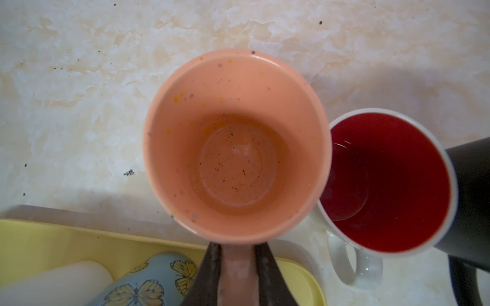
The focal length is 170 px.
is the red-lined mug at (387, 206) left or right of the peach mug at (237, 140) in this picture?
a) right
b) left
a

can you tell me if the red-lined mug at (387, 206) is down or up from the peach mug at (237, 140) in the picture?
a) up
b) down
b

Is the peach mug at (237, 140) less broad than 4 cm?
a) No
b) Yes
a

